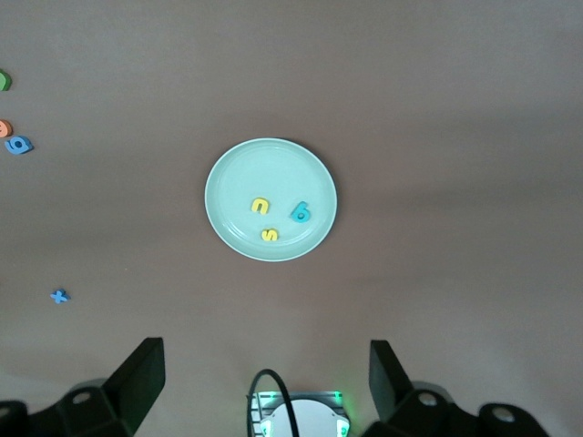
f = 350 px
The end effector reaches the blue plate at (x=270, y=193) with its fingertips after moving 2.2 centimeters to the left, 5.6 centimeters up and 39.2 centimeters forward.
